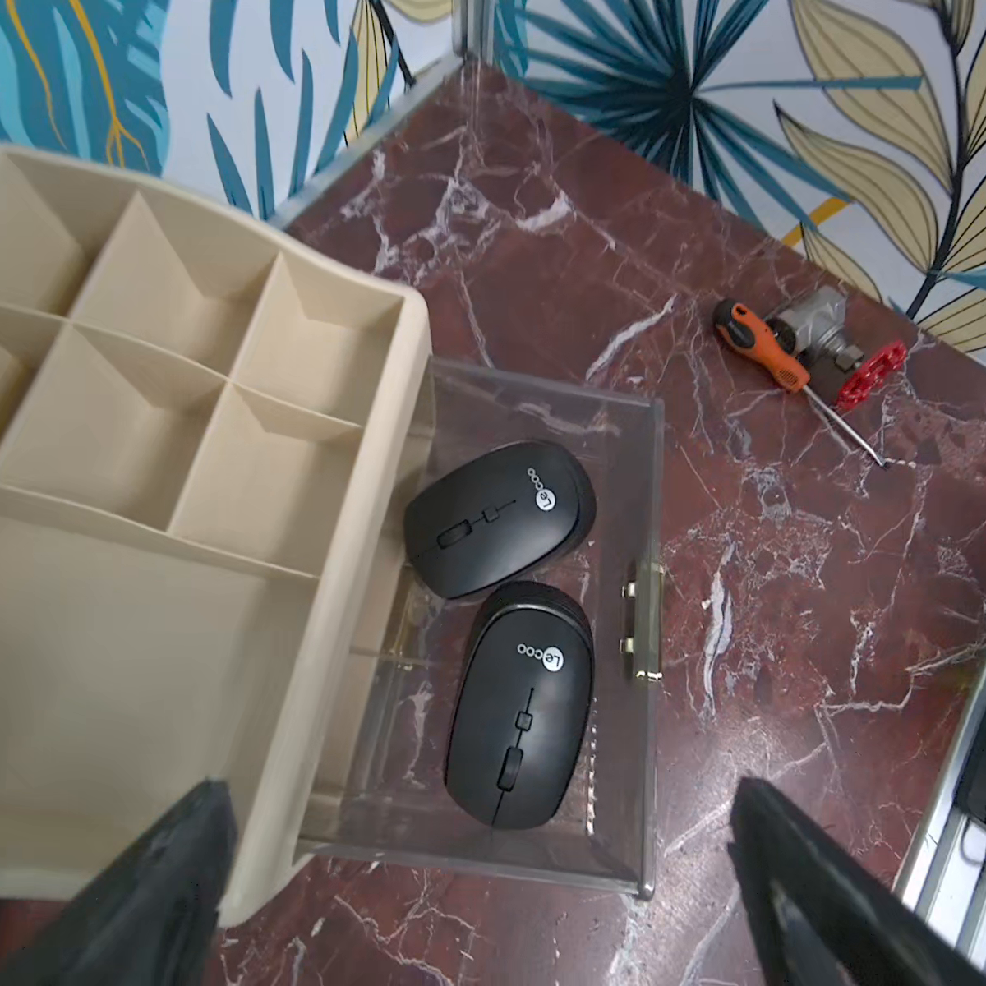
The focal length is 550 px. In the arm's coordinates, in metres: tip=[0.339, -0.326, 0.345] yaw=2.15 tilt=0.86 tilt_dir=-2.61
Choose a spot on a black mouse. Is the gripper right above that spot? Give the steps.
Black mouse: pixel (521, 713)
Where the gripper would land: (459, 760)
Gap right in the image ≈ 0.026 m
Gap up in the image ≈ 0.018 m
Image right, in the arm's axes = (cos(yaw), sin(yaw)) = (cos(2.15), sin(2.15)) = (-0.547, 0.837)
Image up, in the arm's axes = (-sin(yaw), cos(yaw)) = (-0.837, -0.547)
Move = gap right × image right + gap up × image up = 0.026 × (-0.547, 0.837) + 0.018 × (-0.837, -0.547) = (-0.029, 0.012) m
Goal = tip + move = (0.339, -0.326) + (-0.029, 0.012) = (0.310, -0.314) m
Distance to move = √((-0.029)² + 0.012²) = 0.031 m
Lined up (within 0.02 m)? 0.031 ≥ 0.02, so no
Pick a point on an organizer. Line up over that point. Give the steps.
Organizer: pixel (29, 593)
Where the gripper would land: (459, 760)
Gap right in the image ≈ -0.153 m
Gap up in the image ≈ 0.053 m
Image right, in the arm's axes = (cos(yaw), sin(yaw)) = (cos(2.15), sin(2.15)) = (-0.547, 0.837)
Image up, in the arm's axes = (-sin(yaw), cos(yaw)) = (-0.837, -0.547)
Move = gap right × image right + gap up × image up = -0.153 × (-0.547, 0.837) + 0.053 × (-0.837, -0.547) = (0.039, -0.157) m
Goal = tip + move = (0.339, -0.326) + (0.039, -0.157) = (0.378, -0.483) m
Distance to move = √(0.039² + (-0.157)²) = 0.162 m
Lined up before moving (within 0.02 m)? 0.162 ≥ 0.02, so no
